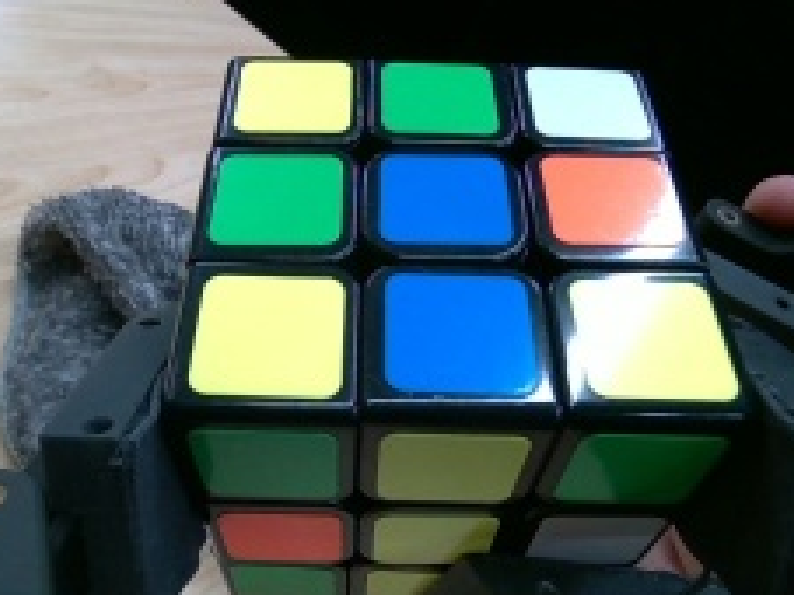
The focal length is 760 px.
(1) Am I right that the cube is wider than 4 centimeters?
Options: Yes | No
Solution: Yes
(2) Give me the depth of the cube.
Options: 9.1 centimeters | 18.5 centimeters
Solution: 9.1 centimeters
